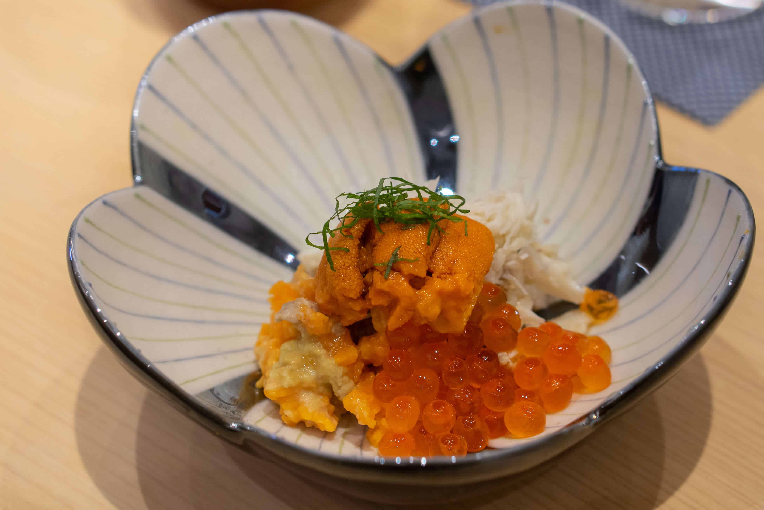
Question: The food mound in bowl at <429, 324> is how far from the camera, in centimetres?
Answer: 11.9 cm

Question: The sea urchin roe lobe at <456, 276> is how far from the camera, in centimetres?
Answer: 11.6 cm

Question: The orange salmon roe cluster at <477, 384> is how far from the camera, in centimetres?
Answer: 11.8 cm

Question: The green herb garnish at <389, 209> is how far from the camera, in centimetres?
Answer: 12.1 cm

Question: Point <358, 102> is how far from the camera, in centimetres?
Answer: 17.2 cm

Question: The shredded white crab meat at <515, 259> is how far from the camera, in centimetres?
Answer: 13.8 cm

